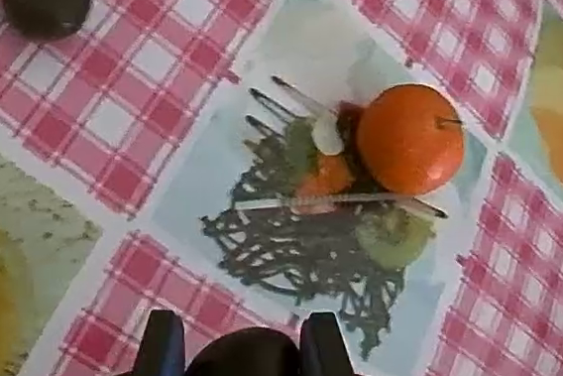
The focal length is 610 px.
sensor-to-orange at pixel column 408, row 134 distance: 8 in
